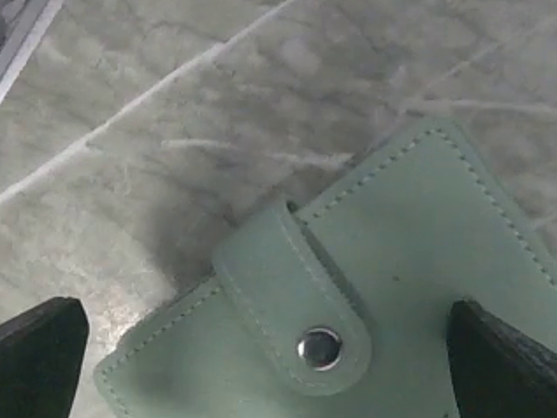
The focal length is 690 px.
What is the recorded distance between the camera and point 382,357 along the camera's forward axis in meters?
0.15

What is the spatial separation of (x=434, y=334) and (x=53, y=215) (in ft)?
0.33

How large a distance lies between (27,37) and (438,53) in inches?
4.05

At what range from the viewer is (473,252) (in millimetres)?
149

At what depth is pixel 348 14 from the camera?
0.16 metres

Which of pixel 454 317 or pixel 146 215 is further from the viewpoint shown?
pixel 146 215

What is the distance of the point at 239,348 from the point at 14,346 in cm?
5.7

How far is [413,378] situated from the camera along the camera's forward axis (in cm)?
15.3

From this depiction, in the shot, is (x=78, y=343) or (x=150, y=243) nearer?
(x=78, y=343)

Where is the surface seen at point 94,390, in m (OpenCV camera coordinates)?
(-0.050, 0.050, 0.187)

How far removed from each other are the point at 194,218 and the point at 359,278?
0.05 m

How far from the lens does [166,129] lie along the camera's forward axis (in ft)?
0.57

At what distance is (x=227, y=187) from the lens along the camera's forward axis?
172 millimetres

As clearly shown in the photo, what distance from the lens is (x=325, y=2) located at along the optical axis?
16.2 centimetres

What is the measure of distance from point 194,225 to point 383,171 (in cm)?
5.2

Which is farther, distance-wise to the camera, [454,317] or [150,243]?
[150,243]

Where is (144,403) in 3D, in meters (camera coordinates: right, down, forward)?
(-0.032, 0.047, 0.165)

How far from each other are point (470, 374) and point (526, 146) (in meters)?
0.06

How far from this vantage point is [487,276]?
14.9 centimetres

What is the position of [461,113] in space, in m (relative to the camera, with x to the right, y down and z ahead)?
(0.043, -0.022, 0.160)

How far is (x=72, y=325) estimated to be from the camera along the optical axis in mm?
144
